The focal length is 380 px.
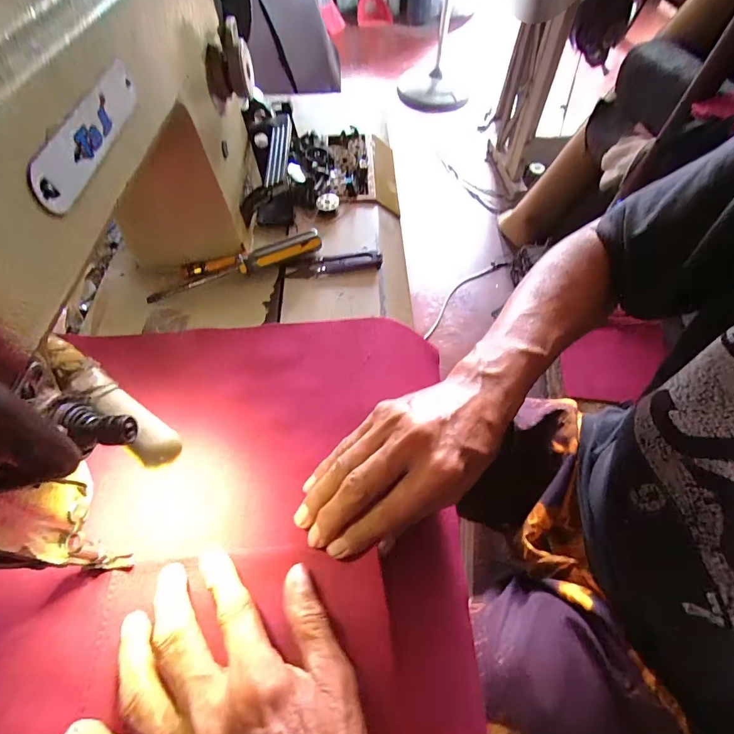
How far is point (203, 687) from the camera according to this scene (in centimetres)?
17.2

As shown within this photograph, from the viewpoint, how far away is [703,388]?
25.4cm

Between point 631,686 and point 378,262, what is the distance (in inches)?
15.82

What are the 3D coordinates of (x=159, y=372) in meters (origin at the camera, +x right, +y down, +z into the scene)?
(-0.170, 0.005, 0.310)

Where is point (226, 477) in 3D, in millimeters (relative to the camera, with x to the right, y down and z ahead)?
(-98, 77, 265)

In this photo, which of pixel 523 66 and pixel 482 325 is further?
pixel 523 66

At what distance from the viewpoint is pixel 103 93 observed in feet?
0.585

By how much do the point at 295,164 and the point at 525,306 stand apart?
0.304 m

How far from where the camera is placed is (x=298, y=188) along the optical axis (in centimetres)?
42.5

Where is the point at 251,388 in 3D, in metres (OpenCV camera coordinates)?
(-0.093, 0.017, 0.302)

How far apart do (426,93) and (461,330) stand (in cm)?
159.1

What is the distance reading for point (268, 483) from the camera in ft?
0.868

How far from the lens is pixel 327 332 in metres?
0.332

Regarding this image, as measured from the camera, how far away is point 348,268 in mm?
374

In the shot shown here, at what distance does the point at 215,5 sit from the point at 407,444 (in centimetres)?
40.4

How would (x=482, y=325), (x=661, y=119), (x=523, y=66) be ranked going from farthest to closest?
(x=523, y=66), (x=482, y=325), (x=661, y=119)

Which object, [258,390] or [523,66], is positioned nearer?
[258,390]

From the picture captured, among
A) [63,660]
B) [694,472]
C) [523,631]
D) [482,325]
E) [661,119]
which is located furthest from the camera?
[482,325]

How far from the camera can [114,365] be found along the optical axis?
312mm

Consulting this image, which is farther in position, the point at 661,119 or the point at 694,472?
the point at 661,119

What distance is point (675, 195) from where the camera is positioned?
11.18 inches

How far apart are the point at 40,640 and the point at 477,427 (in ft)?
0.926

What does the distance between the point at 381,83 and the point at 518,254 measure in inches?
52.67
